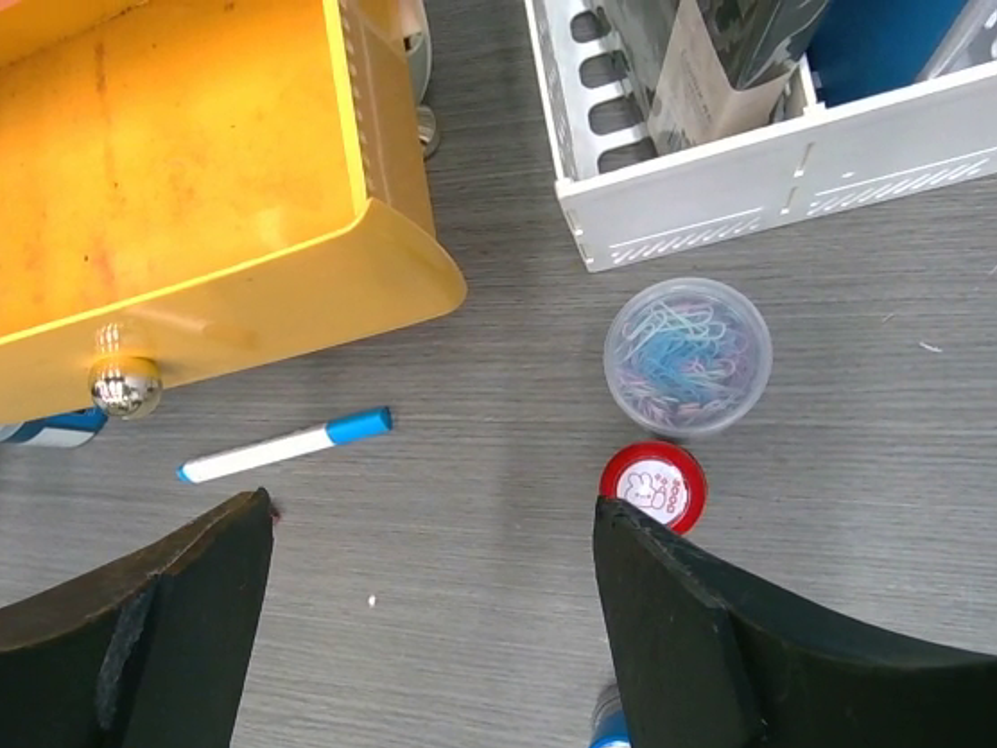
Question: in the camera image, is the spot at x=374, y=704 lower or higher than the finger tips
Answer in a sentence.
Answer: In the camera image, the spot at x=374, y=704 appears lower than the finger tips.

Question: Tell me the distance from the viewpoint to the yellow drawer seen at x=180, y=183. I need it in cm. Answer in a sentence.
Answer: The range from the camera to the yellow drawer is 27.9 cm.

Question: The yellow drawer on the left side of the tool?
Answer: yep

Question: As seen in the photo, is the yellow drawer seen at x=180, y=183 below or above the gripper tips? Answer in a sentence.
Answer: In the photo, the yellow drawer seen at x=180, y=183 is above the gripper tips.

